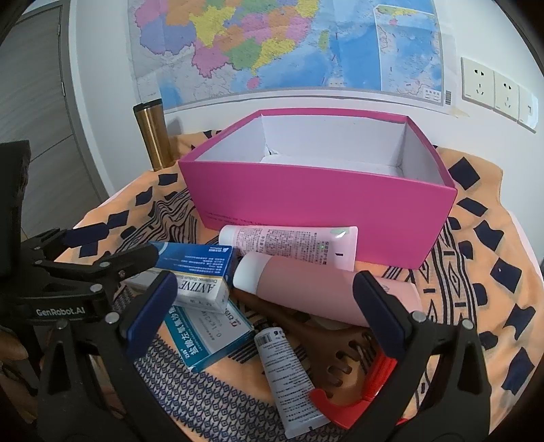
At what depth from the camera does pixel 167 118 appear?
1.950ft

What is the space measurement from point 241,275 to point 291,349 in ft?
0.24

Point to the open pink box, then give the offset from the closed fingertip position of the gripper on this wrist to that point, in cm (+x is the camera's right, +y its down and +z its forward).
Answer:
[323,207], offset (5.3, -4.2, 5.5)

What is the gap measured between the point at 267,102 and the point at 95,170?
1.32 m

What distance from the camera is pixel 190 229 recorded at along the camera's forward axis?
29.2 centimetres

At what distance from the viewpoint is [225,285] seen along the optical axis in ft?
0.56

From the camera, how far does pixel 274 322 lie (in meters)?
0.16

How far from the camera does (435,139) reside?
0.954 feet

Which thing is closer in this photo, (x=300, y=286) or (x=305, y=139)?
(x=300, y=286)

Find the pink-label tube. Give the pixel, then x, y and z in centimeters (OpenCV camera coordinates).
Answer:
(289, 243), at (2.5, 2.9, 20.1)

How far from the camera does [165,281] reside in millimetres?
88

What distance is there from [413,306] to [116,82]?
1.10m

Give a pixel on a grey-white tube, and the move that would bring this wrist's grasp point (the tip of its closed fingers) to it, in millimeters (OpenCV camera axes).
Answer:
(289, 374), offset (17, 77, -14)

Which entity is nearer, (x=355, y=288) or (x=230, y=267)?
(x=355, y=288)

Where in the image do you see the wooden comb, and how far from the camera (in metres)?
(326, 354), 0.123 metres

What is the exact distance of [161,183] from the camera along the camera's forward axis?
44.5 centimetres

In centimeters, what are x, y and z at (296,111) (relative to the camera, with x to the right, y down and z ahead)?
(6.3, -19.3, 36.2)

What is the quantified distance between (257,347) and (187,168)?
199 mm

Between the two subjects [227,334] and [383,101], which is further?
[383,101]

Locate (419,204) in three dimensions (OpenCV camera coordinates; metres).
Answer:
(0.129, -0.007, 0.138)

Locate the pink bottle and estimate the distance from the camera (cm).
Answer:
[326,292], 14.8 cm

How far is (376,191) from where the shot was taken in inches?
5.94

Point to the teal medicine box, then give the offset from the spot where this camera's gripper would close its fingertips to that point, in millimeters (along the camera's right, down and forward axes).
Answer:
(207, 337), offset (-47, 64, 16)
